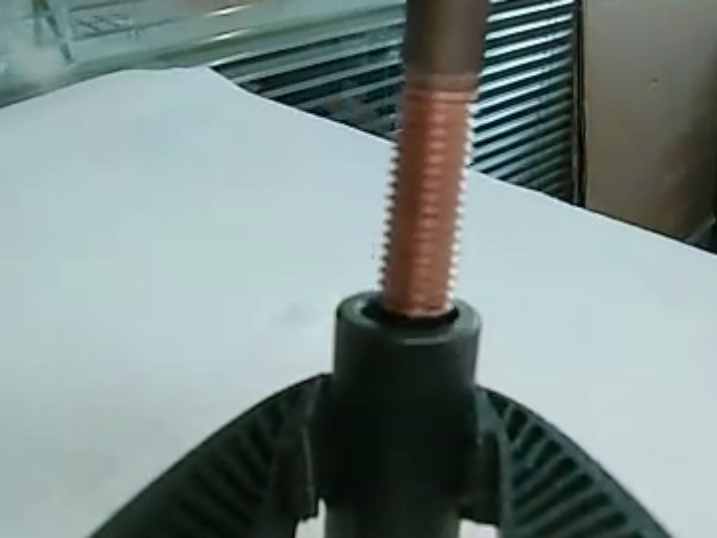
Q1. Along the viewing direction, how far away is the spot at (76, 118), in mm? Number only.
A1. 757

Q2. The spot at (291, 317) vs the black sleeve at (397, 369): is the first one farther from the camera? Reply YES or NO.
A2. YES.

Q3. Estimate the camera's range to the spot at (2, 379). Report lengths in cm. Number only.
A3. 43

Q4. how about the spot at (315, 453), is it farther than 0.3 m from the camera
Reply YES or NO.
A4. NO.

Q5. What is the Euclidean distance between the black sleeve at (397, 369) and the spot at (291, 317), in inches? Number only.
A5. 14

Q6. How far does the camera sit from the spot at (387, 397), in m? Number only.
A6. 0.12

